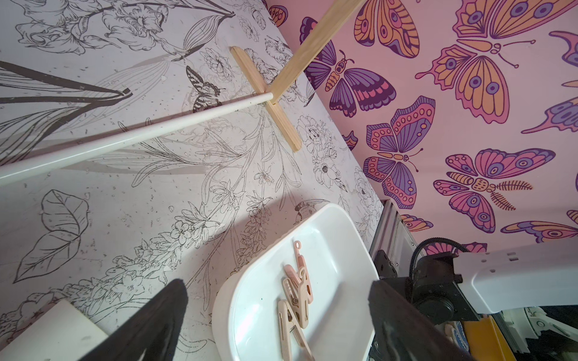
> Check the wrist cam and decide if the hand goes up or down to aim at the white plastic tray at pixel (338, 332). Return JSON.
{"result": "down"}
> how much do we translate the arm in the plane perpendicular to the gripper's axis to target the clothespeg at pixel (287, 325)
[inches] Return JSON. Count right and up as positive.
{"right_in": 0.4, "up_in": -6.9}
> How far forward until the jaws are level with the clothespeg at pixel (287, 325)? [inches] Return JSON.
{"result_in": 3.2}
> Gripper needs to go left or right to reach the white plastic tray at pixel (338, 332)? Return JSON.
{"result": "right"}
